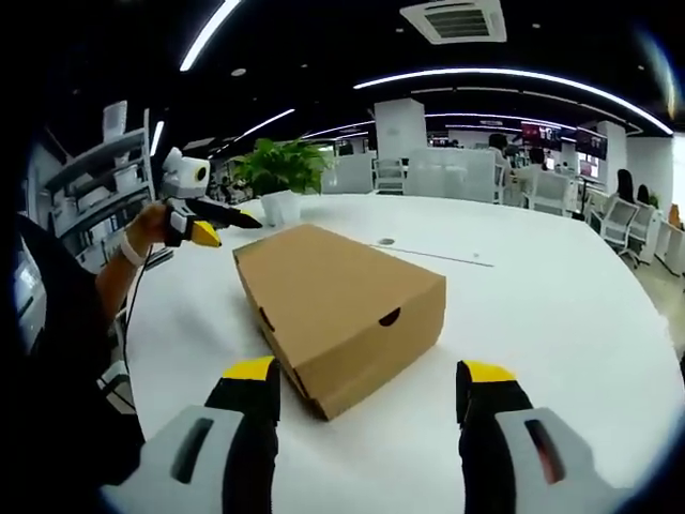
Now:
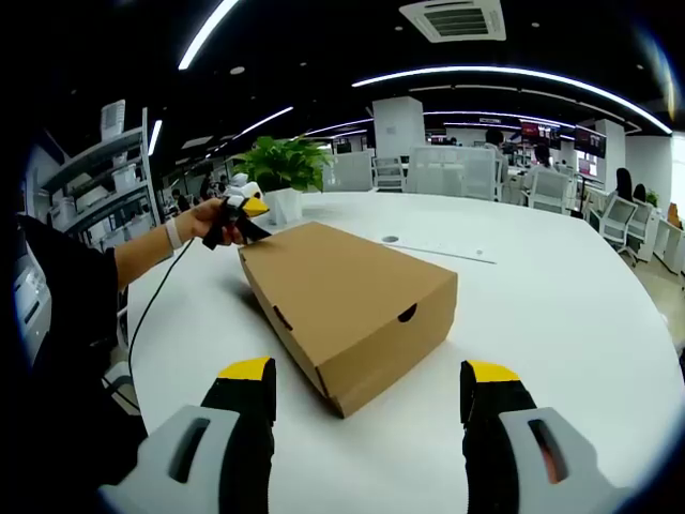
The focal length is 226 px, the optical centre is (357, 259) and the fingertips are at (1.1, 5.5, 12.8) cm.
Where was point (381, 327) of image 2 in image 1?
[363, 330]
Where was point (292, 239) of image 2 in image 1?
[285, 241]
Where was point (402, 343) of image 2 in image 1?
[388, 346]
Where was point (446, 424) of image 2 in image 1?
[437, 427]
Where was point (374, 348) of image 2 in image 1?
[359, 350]
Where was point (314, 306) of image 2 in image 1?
[298, 308]
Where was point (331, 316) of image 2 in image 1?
[314, 318]
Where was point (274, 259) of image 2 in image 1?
[266, 261]
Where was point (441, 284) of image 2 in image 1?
[428, 287]
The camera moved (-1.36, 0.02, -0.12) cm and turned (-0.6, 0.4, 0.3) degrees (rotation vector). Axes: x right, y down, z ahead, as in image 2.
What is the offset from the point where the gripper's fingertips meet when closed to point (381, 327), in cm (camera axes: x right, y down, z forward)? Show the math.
Match in image 1: (363, 330)
Lens distortion: small
Without the rotation = (363, 330) rotated by (0.6, -0.4, -0.3) degrees = (362, 327)
Parallax in x = 362 - 381 = -19 px
Pixels from centre = 362 - 357 = 5 px
Depth = (focal length · move right - pixels from centre · move ahead) / parallax = (226 · (-1.36) - 5 · (-0.12)) / (-19) = (-307.36 - (-0.6)) / (-19) = -306.76 / (-19) = 16.1 cm
Right of the camera ≈ 1.8 cm
Down from the camera ≈ 5.0 cm
From the fingertips = (right, down, depth) - fingertips = (1.8, 5.0, 16.1) - (1.1, 5.5, 12.8) = (0.7, -0.5, 3.3) cm
Between the fingers? no
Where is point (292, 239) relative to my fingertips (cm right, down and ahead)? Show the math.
Match in image 1: (285, 241)
Lens distortion: small
Without the rotation = (285, 241) rotated by (0.6, -0.4, -0.3) degrees = (283, 239)
Parallax in x = 283 - 292 = -9 px, too small to triangulate
Estimated depth ≈ 34.1 cm
Right of the camera ≈ -10.2 cm
Down from the camera ≈ -3.2 cm
From the fingertips = (right, down, depth) - fingertips = (-10.2, -3.2, 34.1) - (1.1, 5.5, 12.8) = (-11.3, -8.7, 21.3) cm
Between the fingers? no
